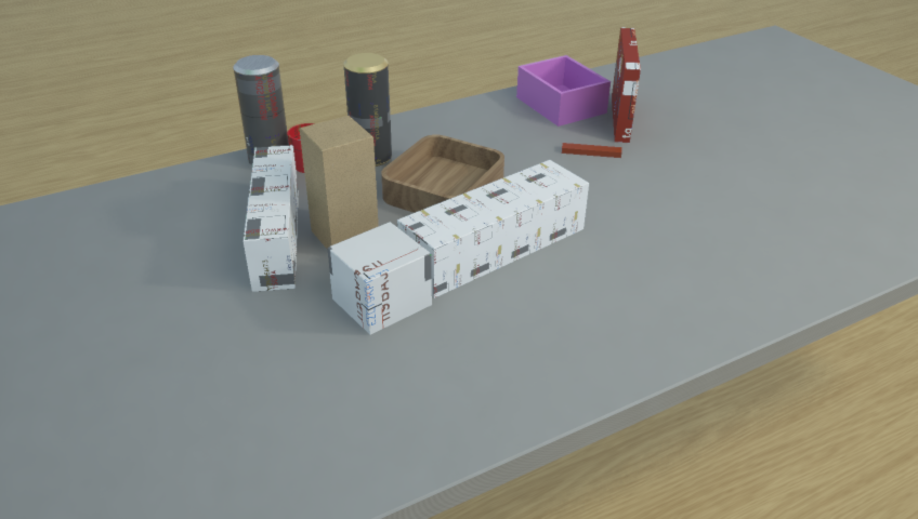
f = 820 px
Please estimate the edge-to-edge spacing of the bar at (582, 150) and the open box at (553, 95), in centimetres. ~6 centimeters
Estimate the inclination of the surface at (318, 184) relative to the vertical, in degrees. ~0°
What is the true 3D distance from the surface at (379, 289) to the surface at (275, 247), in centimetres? ~12 centimeters
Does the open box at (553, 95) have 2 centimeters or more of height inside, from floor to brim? yes
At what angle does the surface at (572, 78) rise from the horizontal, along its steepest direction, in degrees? ~90°
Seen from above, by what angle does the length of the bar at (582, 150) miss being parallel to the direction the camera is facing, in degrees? ~82°
